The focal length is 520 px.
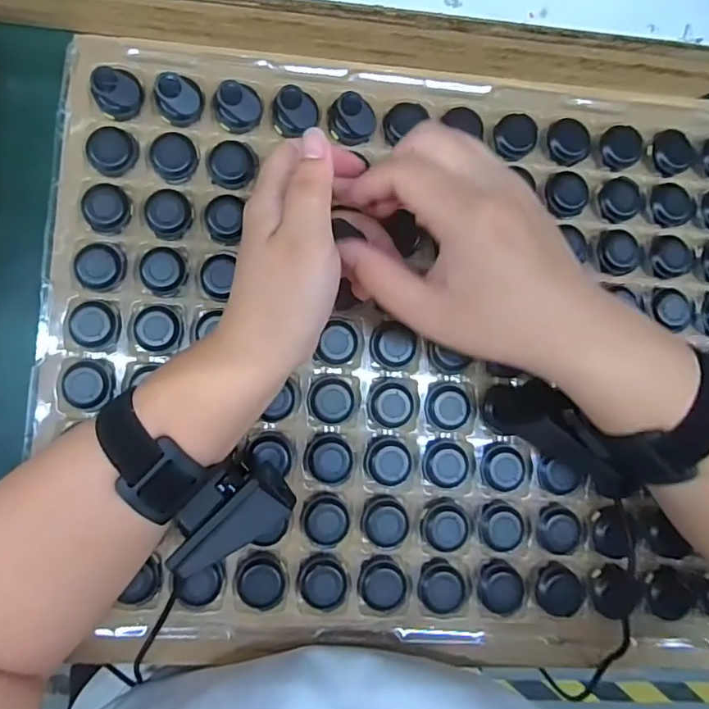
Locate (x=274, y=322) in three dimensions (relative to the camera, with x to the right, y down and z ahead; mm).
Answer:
(-38, -16, 238)

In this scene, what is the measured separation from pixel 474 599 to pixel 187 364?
0.765 ft

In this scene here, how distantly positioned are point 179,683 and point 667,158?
45.5cm

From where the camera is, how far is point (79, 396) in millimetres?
299

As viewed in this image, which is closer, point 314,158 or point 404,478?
point 314,158

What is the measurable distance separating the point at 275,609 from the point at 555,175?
32.9cm

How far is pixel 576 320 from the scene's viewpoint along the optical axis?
0.238 meters

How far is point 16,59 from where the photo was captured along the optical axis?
29.9 centimetres

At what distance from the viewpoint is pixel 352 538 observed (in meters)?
0.340

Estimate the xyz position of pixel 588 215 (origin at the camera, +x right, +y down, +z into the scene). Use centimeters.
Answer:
(15.7, -9.7, 36.7)

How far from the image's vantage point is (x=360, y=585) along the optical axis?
0.339m

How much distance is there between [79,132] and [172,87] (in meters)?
0.066

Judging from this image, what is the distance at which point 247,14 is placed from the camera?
281mm

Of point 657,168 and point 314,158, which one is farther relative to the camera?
point 657,168

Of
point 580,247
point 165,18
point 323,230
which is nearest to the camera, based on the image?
point 323,230

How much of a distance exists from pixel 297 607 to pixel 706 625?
0.262m

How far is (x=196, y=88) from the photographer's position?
30.1 centimetres

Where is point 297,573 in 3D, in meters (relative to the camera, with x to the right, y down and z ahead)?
(-0.036, 0.129, 0.330)

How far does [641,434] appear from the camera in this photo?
0.867 ft

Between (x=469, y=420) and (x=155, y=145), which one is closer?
(x=155, y=145)

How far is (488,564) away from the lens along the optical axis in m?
0.354

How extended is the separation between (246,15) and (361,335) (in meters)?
0.205

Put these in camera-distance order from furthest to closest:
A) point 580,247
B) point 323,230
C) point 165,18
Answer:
point 580,247 > point 165,18 > point 323,230
